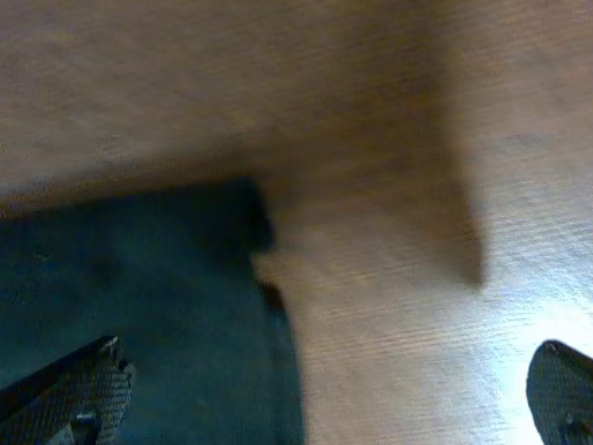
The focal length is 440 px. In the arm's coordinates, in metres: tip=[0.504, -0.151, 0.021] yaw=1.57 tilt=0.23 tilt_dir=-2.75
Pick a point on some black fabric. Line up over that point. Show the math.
Black fabric: pixel (127, 267)
Going straight down, the gripper lands at: (336, 309)
Offset right in the image ≈ -0.058 m
Offset up in the image ≈ 0.009 m
Image right, in the arm's axes = (cos(yaw), sin(yaw)) = (cos(1.57), sin(1.57)) = (0.001, 1.000)
Image up, in the arm's axes = (-sin(yaw), cos(yaw)) = (-1.000, 0.001)
Move = offset right × image right + offset up × image up = -0.058 × (0.001, 1.000) + 0.009 × (-1.000, 0.001) = (-0.009, -0.058) m
Goal = tip + move = (0.504, -0.151) + (-0.009, -0.058) = (0.495, -0.209) m
Distance to move = √((-0.009)² + (-0.058)²) = 0.059 m
Lined up already (within 0.02 m)? 0.059 ≥ 0.02, so no
